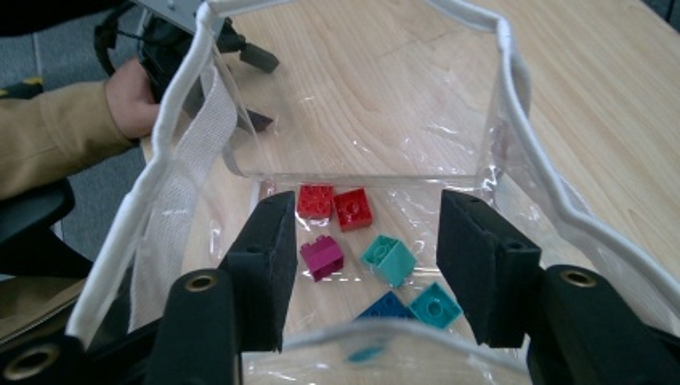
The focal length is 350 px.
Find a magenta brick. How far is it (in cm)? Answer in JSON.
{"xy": [321, 257], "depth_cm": 29.3}
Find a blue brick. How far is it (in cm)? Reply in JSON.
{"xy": [385, 308], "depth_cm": 30.0}
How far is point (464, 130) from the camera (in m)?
0.36
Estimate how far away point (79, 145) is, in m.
0.35
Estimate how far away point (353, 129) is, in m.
0.38
